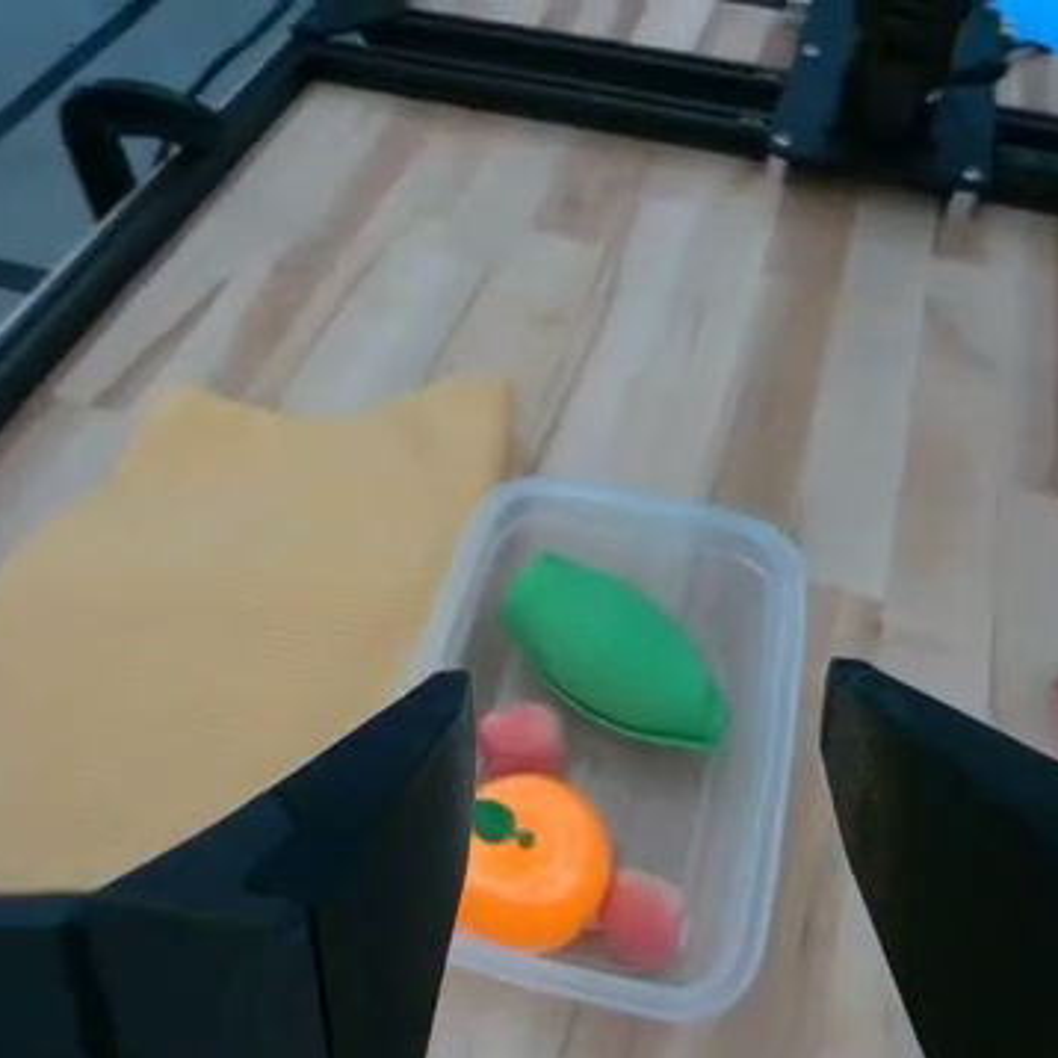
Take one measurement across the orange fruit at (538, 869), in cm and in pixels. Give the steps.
Physical size ~ 5.0 cm
Endpoints: (526, 951), (552, 778)
Size in pixels = sqrt((552 - 526)**2 + (951 - 778)**2) = 175 px
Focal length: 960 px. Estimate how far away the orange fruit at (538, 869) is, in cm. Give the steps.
Depth = focal length * physical size / size in pixels = 960 * 5.0 / 175 = 27.4 cm
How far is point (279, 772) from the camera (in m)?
0.324
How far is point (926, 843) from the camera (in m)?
0.081
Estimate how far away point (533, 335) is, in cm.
48.6
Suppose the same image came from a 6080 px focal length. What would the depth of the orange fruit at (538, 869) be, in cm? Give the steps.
Depth = focal length * physical size / size in pixels = 6080 * 5.0 / 175 = 173.7 cm
